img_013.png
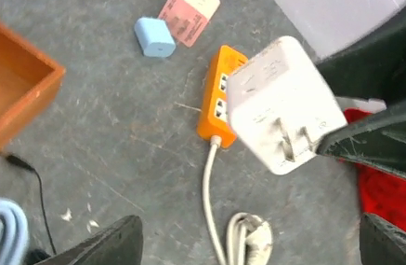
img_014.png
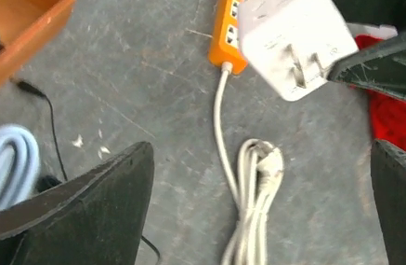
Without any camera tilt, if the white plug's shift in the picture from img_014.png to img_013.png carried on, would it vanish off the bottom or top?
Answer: bottom
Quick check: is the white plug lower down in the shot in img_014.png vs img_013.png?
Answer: no
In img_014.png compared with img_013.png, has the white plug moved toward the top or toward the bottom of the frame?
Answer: toward the top
